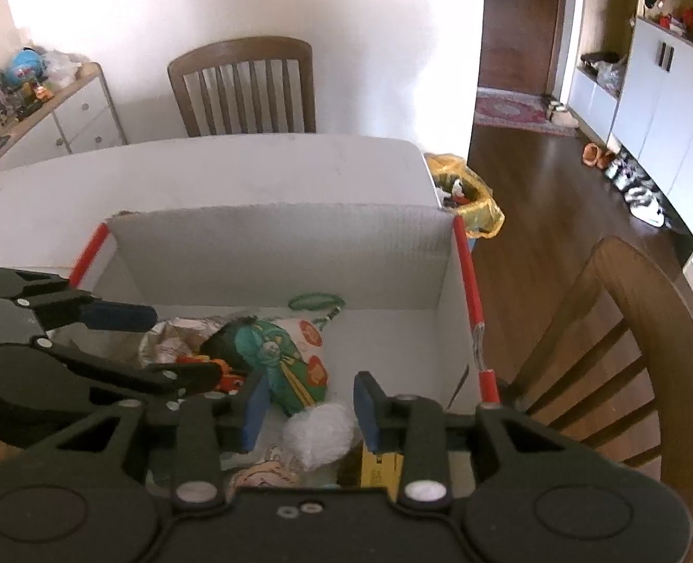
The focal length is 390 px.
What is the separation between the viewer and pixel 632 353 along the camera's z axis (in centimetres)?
110.2

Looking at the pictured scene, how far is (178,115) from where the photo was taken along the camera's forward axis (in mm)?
1216

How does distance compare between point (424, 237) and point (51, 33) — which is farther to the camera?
point (51, 33)

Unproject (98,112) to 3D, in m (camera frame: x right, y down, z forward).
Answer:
(-0.860, -0.610, 1.070)

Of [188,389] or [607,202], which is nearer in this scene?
[188,389]

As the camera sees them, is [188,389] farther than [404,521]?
Yes

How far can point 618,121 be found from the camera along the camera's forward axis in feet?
5.850

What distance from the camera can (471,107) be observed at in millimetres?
1178

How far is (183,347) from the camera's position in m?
0.268

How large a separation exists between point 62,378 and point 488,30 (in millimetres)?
2971

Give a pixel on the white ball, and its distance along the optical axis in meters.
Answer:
(321, 432), 0.240 meters

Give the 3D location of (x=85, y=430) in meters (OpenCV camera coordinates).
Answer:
(-0.058, 0.033, 0.067)

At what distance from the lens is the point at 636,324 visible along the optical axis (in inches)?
13.64

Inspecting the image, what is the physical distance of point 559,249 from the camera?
1.487 meters

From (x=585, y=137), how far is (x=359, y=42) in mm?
1967

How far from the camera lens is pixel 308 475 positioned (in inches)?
8.62

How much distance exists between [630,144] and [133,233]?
2.453 meters

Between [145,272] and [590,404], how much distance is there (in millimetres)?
543
